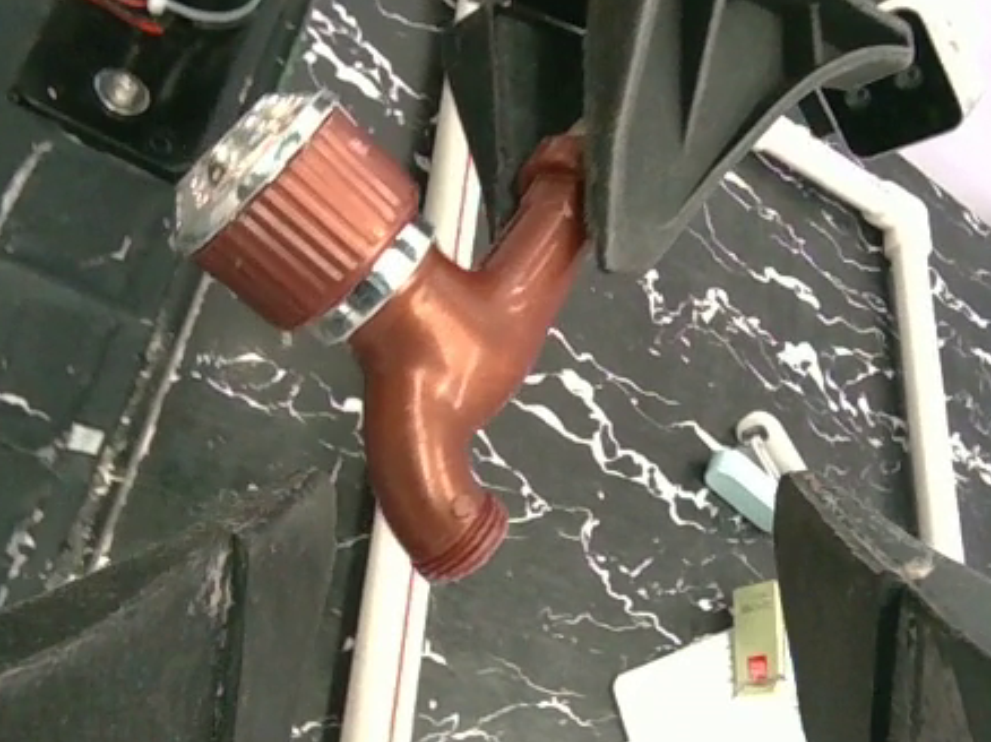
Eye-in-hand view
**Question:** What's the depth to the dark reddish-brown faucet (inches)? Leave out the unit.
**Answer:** 6.3

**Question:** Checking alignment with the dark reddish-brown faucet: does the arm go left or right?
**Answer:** left

